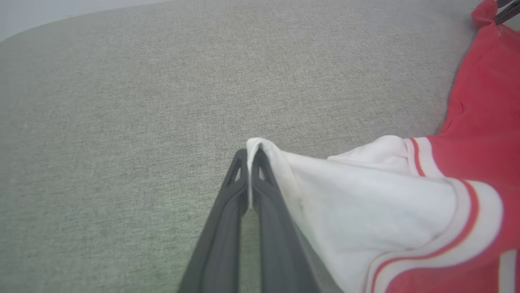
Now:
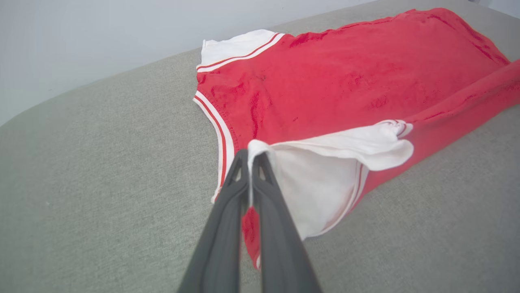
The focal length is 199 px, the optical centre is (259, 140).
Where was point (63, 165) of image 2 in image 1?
[55, 86]
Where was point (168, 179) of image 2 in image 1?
[177, 127]
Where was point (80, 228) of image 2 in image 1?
[55, 163]
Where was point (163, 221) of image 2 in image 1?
[159, 178]
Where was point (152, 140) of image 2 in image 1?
[165, 77]
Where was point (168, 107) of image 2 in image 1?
[192, 43]
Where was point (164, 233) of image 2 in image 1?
[158, 193]
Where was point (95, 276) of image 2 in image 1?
[58, 228]
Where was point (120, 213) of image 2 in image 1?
[107, 156]
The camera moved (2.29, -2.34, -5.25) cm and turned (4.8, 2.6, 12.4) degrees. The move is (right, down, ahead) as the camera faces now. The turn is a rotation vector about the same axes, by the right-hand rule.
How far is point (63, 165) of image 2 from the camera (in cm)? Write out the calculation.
Same point in image 1: (55, 86)
Lens distortion: too large to triangulate
Depth ≈ 23.4 cm
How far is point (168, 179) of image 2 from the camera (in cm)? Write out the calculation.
Same point in image 1: (177, 127)
Lens distortion: small
Without the rotation = (177, 127) rotated by (-4.8, -2.6, -12.4) degrees = (167, 163)
Shift in y = 163 - 179 = -16 px
Pixels from centre = 163 - 140 = 23 px
Depth = (focal length * move down - pixels from centre * move ahead) / shift = (199 * (-2.34) - 23 * (-5.25)) / (-16) = (-465.66 - (-120.75)) / (-16) = -344.91 / (-16) = 21.6 cm
